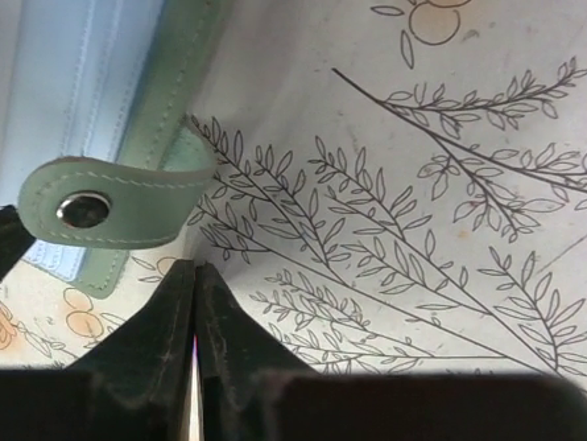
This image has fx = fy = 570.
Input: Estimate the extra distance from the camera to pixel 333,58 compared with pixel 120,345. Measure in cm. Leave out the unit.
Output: 3
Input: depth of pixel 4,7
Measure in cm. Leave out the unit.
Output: 10
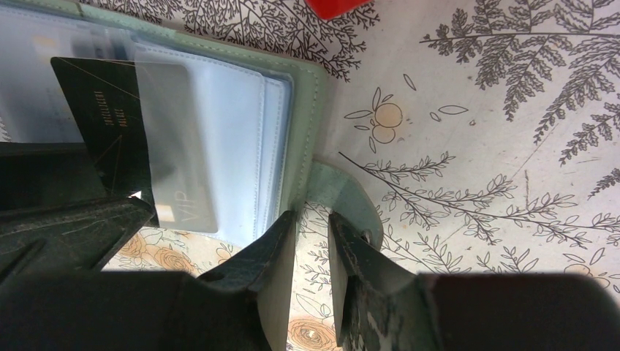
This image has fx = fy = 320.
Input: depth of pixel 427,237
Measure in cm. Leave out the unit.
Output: 14
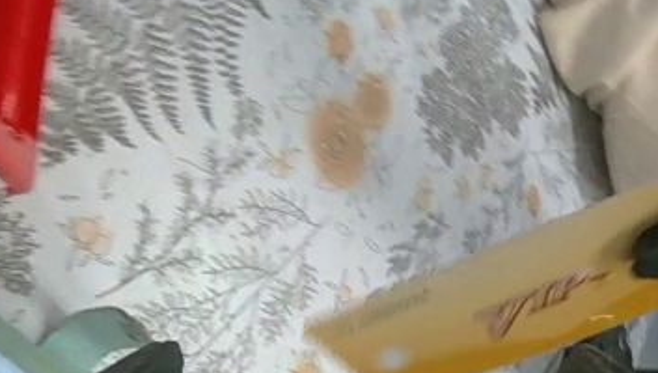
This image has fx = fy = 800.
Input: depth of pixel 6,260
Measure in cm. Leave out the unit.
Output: 28
